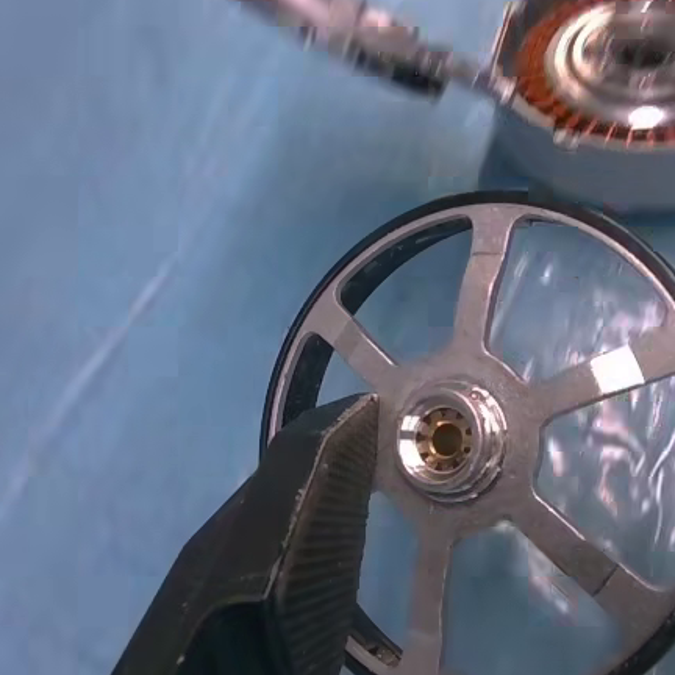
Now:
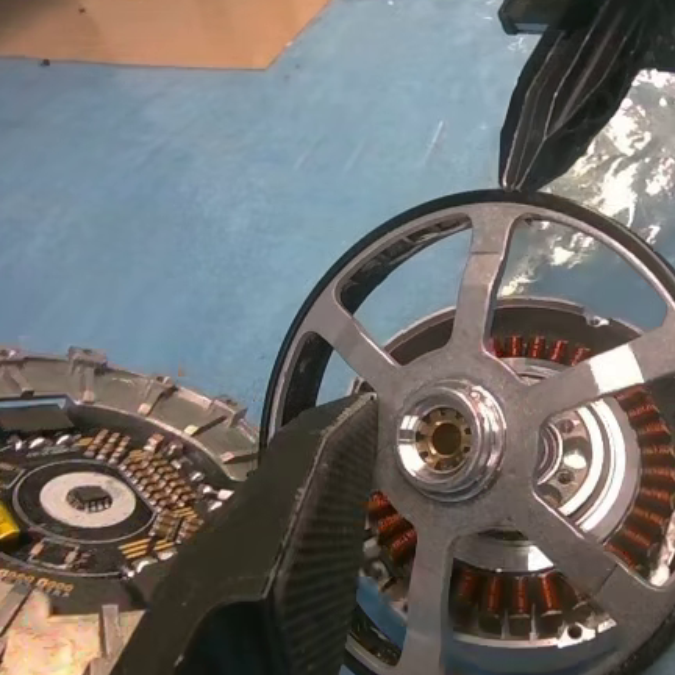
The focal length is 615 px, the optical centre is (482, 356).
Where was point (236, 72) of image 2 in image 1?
out of view
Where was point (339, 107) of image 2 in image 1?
out of view
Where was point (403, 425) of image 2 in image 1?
moved
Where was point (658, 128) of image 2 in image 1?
out of view
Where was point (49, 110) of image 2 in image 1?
out of view
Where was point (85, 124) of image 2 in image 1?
out of view
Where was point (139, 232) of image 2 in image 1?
out of view
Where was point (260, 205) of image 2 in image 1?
out of view
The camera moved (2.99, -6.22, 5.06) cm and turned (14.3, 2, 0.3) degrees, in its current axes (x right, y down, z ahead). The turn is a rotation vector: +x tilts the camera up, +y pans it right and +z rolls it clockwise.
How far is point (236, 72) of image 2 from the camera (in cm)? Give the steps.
Match in image 1: out of view, so can't triangulate
Depth by eye ≈ 35.0 cm
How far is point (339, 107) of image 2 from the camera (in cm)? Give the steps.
Match in image 1: out of view, so can't triangulate
Depth by eye ≈ 31.7 cm
